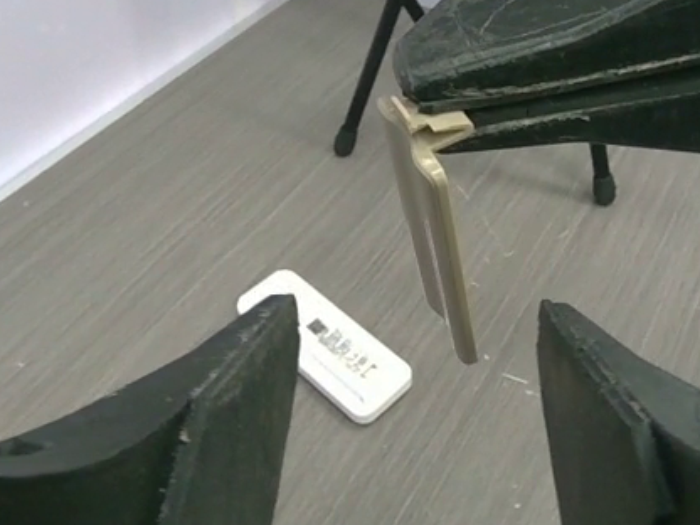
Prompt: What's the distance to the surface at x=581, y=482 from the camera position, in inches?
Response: Around 4.2 in.

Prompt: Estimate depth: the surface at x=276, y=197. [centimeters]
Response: It's roughly 60.7 cm from the lens.

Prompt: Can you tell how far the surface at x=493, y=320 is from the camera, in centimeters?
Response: 51.0 cm from the camera.

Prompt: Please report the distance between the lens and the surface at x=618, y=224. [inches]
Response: It's about 22.0 in away.

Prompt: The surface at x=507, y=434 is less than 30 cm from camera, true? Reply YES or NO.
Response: NO.

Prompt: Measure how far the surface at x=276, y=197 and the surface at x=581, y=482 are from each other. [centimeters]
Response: Looks like 51.5 cm.

